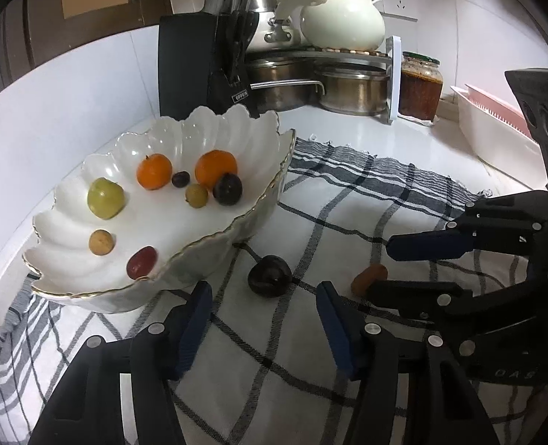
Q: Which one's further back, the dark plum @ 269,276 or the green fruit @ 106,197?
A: the green fruit
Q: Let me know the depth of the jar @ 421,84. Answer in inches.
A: 12.1 inches
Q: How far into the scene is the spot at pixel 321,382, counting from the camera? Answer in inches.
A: 4.1 inches
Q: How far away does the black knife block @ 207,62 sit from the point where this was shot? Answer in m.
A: 0.227 meters
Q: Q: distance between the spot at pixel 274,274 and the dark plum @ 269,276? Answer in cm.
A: 0.3 centimeters
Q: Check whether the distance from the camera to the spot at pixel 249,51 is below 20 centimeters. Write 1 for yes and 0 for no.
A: 0
